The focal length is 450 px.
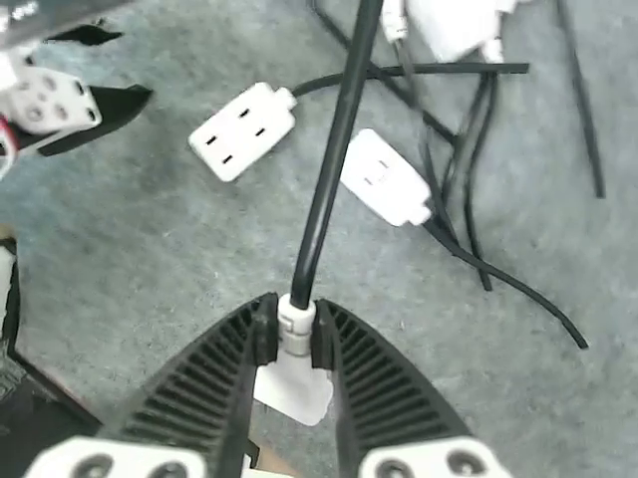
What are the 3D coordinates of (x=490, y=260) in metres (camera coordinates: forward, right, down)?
(0.264, 0.095, 0.012)

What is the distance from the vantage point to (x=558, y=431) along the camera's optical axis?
0.281 m

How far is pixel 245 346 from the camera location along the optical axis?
0.349 feet

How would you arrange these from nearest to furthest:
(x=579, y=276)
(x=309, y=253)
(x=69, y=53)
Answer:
(x=309, y=253)
(x=69, y=53)
(x=579, y=276)

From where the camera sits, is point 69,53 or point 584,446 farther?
point 584,446

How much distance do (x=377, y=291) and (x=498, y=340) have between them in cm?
8.0

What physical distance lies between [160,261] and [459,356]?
0.599ft

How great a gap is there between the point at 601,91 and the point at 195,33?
0.228 meters

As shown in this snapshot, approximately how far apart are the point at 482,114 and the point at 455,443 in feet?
0.704

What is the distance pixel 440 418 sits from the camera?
0.086 m

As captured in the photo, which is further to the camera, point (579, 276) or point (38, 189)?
point (579, 276)

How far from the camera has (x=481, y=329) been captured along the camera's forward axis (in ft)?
0.884

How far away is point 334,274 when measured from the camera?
25.9cm

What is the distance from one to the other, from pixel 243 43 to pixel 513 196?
17.3cm

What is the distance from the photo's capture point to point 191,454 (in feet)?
0.237

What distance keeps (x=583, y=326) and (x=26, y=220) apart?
0.325m

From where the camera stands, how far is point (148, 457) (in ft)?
0.233

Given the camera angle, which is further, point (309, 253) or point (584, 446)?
point (584, 446)

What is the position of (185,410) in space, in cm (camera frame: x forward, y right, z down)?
(8.6, -2.7, 3.3)

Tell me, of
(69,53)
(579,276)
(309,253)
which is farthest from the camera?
(579,276)

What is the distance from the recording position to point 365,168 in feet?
0.764

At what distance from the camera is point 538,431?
0.917ft

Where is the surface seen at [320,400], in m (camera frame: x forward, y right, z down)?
(0.135, -0.002, 0.048)
